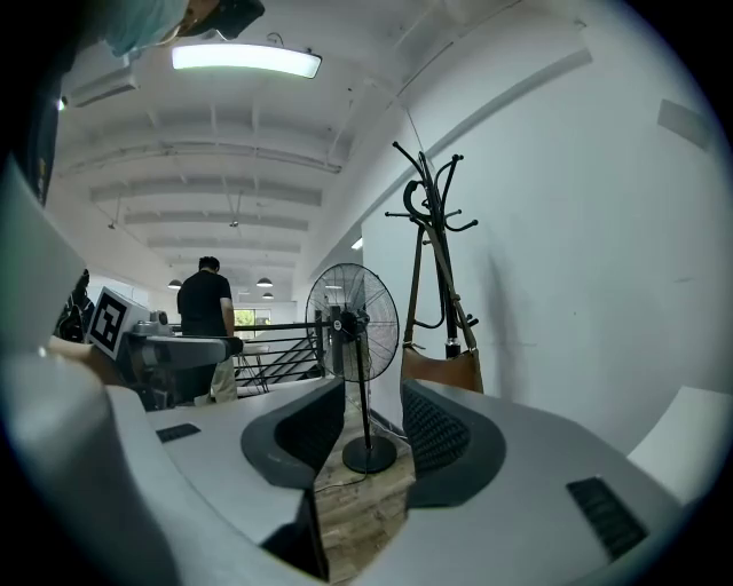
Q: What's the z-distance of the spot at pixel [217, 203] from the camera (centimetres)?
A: Roughly 249.7 centimetres
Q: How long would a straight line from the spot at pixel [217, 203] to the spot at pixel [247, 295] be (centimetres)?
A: Roughly 294.9 centimetres
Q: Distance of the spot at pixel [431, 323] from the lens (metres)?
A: Roughly 1.035 metres
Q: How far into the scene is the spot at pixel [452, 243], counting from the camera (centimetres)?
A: Roughly 90.1 centimetres
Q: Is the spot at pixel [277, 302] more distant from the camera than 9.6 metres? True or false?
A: False
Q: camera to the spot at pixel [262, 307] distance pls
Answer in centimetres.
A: Roughly 484.6 centimetres
